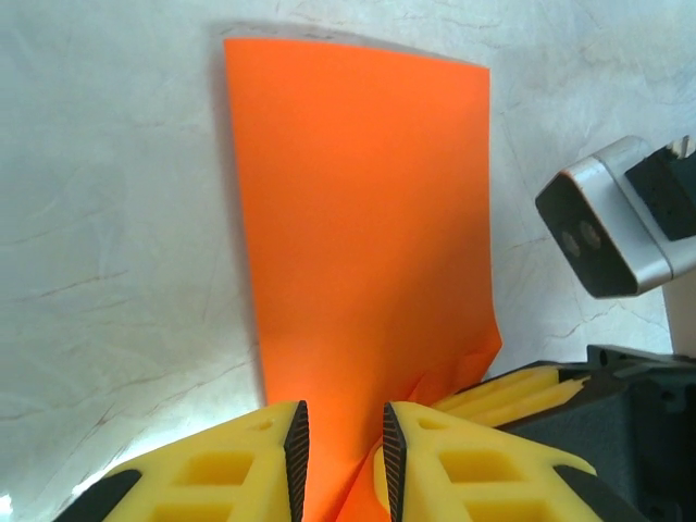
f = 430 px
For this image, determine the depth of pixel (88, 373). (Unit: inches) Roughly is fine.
4
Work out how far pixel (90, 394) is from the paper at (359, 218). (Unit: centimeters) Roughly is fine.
8
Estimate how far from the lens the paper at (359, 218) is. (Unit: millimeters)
129
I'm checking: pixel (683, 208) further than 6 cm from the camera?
Yes.
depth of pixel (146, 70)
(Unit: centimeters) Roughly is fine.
9
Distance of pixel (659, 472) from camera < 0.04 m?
No.
